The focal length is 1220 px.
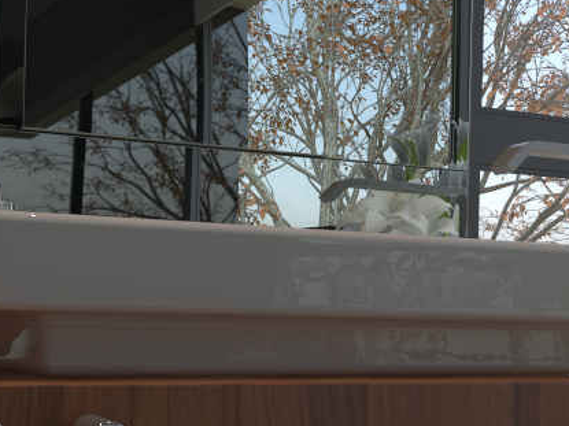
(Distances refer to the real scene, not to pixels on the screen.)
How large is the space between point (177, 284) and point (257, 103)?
1.66 feet

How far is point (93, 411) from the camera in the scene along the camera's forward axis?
106cm

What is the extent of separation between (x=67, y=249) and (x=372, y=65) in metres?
0.70

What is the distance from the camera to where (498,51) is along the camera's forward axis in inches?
872

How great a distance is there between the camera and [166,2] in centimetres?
158

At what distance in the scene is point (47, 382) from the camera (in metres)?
1.07

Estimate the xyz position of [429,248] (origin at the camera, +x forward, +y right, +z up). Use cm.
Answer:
(126, 15, -4)

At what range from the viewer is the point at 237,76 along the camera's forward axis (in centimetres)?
160

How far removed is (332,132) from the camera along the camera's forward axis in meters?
1.67

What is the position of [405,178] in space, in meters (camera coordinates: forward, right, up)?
(1.71, 0.17, 0.05)

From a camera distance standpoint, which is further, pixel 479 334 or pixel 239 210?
pixel 239 210

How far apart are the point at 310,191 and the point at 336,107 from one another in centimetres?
12

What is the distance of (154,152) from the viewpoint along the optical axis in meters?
1.57

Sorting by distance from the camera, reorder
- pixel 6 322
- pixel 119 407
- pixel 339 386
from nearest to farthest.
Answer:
pixel 119 407 → pixel 339 386 → pixel 6 322

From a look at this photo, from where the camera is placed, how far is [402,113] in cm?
171

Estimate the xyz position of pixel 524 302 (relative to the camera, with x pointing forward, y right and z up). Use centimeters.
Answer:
(130, 26, -10)

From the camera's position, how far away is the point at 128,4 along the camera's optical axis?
1.56m

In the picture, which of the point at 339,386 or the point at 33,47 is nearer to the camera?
the point at 339,386

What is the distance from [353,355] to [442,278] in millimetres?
123

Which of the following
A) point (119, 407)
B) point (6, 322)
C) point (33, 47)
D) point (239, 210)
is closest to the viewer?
point (119, 407)

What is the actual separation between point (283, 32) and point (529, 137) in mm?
429

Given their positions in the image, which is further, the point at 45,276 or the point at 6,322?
the point at 6,322

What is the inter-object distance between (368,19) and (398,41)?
0.05 meters
